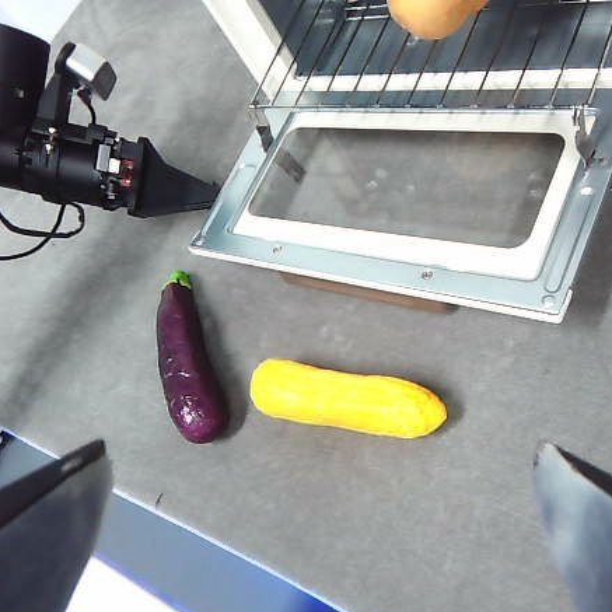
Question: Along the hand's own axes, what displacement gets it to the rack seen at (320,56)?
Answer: Should be 0.00 m to the left, 0.10 m up and 0.42 m forward.

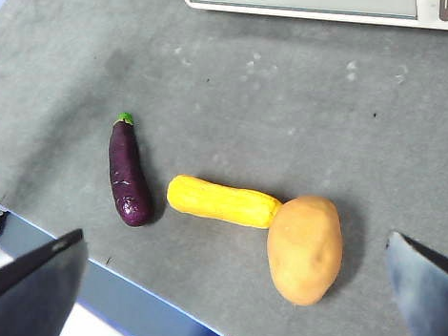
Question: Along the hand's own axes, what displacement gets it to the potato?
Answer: Should be 0.05 m to the right, 0.12 m down and 0.18 m forward.

